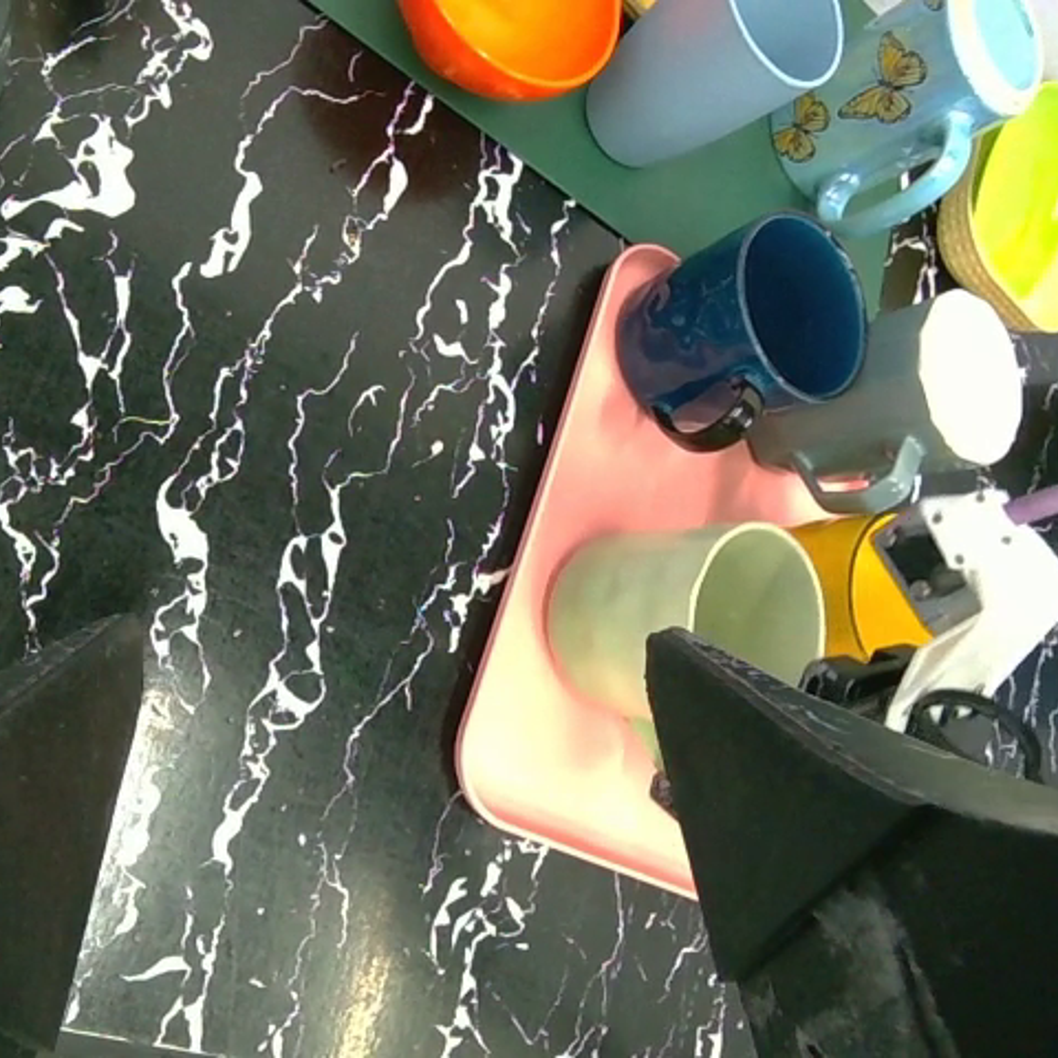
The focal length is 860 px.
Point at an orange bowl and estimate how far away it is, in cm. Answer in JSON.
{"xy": [532, 42], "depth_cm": 39.3}
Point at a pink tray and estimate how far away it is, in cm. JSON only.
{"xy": [552, 770], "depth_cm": 39.6}
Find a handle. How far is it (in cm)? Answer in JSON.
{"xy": [904, 203], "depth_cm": 46.4}
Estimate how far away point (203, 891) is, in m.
0.317
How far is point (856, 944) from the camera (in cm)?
8.3
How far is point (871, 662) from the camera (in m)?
0.304
